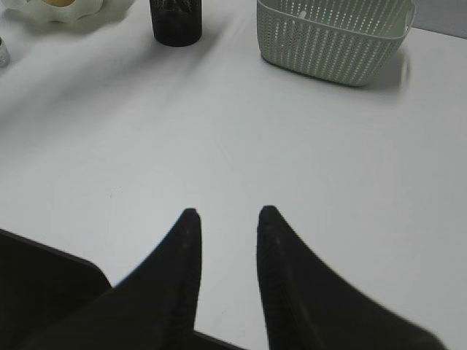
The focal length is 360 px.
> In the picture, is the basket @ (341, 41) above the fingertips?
Yes.
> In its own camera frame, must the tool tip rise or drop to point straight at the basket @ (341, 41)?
The answer is up.
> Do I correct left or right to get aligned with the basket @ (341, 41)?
Right, I think.
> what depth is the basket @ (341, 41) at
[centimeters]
Somewhere near 46.4 cm.
